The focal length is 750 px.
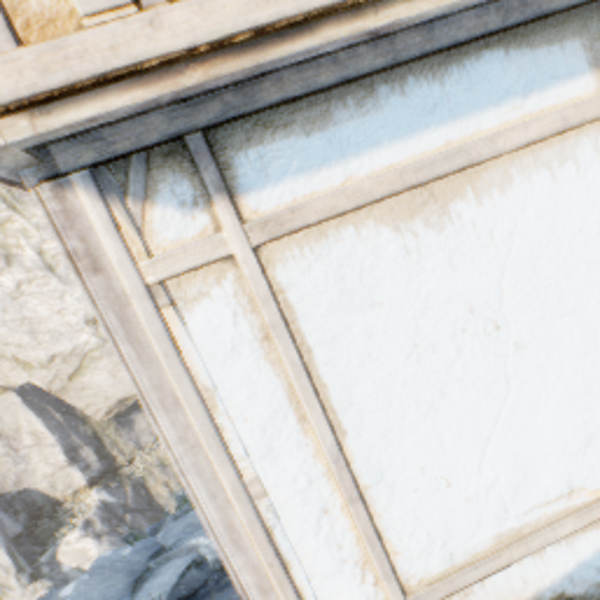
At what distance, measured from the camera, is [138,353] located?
3.16m

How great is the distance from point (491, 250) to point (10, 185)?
214 centimetres

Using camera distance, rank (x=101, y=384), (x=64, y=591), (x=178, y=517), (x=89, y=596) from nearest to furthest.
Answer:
1. (x=89, y=596)
2. (x=64, y=591)
3. (x=178, y=517)
4. (x=101, y=384)

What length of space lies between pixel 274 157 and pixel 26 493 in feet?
100

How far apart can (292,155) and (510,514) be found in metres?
1.88

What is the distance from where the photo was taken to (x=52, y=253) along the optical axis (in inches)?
1318

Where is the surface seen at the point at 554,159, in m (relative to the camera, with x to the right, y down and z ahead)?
(1.13, -0.62, 3.30)

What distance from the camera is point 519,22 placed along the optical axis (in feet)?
10.5

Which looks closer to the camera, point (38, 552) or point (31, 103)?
point (31, 103)

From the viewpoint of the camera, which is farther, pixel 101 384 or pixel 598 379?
pixel 101 384

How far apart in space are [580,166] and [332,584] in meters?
2.20

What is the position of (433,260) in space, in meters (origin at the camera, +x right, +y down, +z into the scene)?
(0.59, -0.16, 3.27)

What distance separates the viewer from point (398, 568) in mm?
3326

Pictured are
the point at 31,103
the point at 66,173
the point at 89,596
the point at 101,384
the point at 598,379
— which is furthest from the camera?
the point at 101,384

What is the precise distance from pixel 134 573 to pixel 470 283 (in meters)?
7.52

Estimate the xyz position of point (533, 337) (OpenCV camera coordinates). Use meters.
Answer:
(1.08, 0.17, 3.33)

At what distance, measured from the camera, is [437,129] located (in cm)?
324

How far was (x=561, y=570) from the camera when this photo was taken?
11.2 ft

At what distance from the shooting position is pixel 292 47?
264 centimetres

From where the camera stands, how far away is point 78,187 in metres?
3.08

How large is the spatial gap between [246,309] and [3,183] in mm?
1228

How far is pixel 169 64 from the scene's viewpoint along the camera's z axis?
257 cm

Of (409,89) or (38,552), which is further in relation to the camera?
(38,552)
